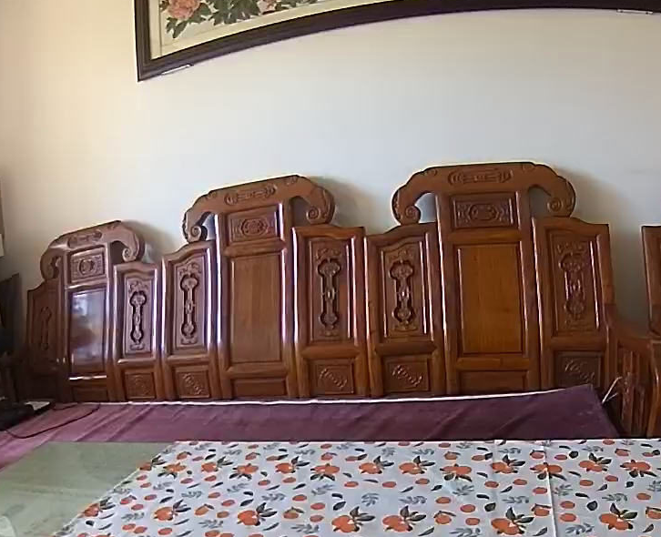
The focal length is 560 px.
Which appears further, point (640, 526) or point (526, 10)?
point (526, 10)

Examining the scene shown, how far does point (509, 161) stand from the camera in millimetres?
1571

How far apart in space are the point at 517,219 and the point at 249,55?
3.328 ft

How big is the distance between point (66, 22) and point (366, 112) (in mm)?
1384

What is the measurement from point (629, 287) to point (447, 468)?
1.004 metres

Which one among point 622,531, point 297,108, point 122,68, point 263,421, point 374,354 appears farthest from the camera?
point 122,68

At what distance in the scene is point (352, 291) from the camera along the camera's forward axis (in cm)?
164.6

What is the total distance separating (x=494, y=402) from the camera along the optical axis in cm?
136.6

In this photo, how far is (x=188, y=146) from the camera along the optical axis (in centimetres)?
188.2

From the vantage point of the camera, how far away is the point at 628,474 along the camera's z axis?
2.240 ft

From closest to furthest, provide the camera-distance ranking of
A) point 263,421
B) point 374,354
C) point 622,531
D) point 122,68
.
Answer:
point 622,531 < point 263,421 < point 374,354 < point 122,68

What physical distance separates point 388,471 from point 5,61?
8.010ft

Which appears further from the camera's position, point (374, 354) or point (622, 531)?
point (374, 354)

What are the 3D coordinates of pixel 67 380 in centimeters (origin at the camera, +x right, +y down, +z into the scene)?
(-101.5, 37.9, 196.5)

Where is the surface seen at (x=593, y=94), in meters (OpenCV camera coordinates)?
(0.743, -0.558, 1.482)

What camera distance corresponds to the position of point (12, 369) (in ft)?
6.435

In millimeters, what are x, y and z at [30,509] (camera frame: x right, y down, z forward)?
(-522, 373, 793)

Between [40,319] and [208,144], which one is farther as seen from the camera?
[40,319]

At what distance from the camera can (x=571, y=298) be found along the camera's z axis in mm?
1443

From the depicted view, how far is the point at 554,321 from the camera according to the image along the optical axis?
144.8cm

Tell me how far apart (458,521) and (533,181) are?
1124mm

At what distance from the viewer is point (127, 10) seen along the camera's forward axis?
1.933m

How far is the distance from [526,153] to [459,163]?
0.656 feet
